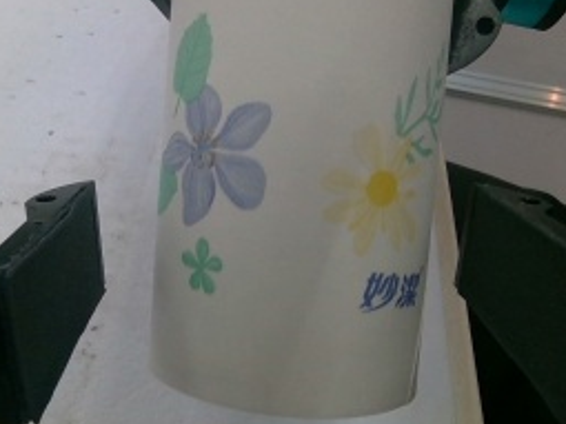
- Is the spot at 283,271 further back in the scene than the spot at 129,400?
- no
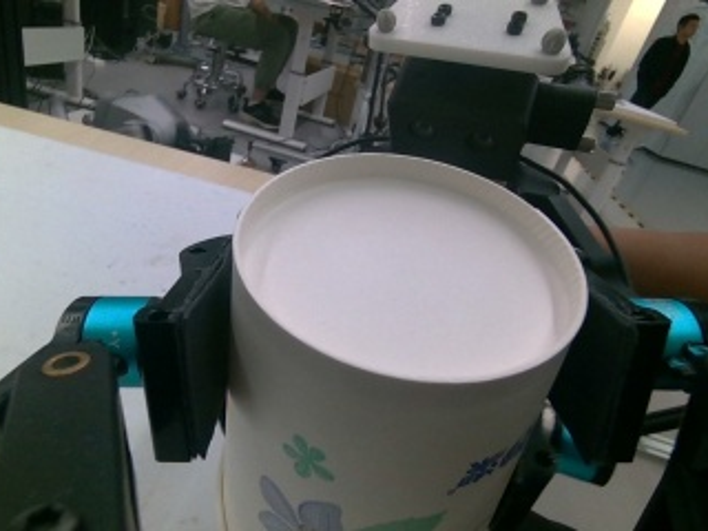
- Is the spot at 7,328 further back in the scene than the spot at 158,34?
- no
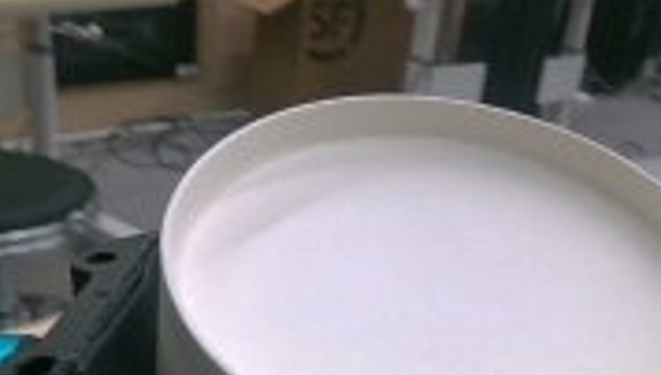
- Is the spot at 68,235 further back in the scene than the spot at 265,102?
- no
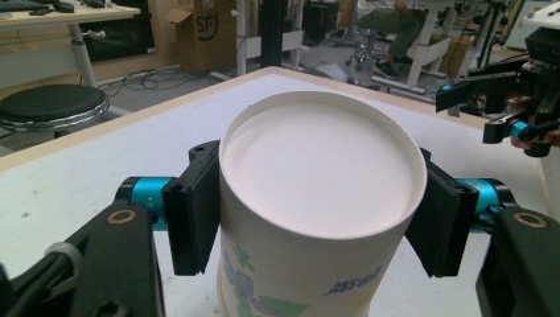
- Is the spot at 527,299 further back in the scene than the spot at 45,173?
- no
